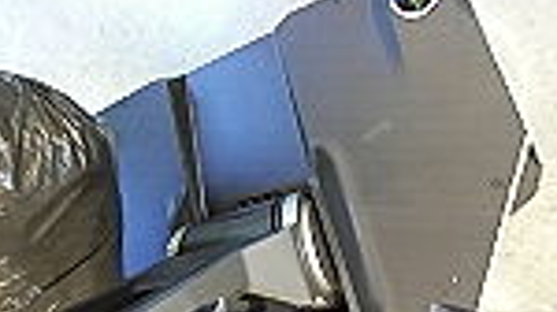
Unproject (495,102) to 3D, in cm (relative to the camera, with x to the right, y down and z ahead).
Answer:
(23.9, -5.9, 36.7)

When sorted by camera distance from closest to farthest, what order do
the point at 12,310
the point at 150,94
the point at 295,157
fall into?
the point at 12,310, the point at 295,157, the point at 150,94

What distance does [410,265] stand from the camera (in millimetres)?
384

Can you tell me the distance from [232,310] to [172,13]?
0.73 meters

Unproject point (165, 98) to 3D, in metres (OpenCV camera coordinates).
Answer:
(-0.179, -0.091, 0.533)

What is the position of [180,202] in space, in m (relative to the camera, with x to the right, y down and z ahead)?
(-0.145, 0.069, 0.495)

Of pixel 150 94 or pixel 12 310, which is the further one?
pixel 150 94

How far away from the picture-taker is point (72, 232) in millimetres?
292

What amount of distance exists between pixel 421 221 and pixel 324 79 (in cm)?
22.5

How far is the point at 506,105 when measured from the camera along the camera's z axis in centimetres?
35.8

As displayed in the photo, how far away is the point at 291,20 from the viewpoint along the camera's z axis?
0.50 m

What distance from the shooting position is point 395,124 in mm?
421

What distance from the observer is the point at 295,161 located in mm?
443

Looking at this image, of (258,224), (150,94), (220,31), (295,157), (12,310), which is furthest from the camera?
(220,31)

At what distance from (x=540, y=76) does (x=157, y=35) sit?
798 mm

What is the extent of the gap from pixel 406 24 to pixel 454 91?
0.11 metres

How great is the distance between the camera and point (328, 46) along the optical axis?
0.47m

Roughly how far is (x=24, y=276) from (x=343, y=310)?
30.6cm

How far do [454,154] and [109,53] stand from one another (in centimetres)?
84.5

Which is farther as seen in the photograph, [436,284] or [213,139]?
[213,139]

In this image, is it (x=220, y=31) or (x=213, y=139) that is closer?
(x=213, y=139)

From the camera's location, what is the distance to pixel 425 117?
41.0 centimetres

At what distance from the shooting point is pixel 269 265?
0.997 ft
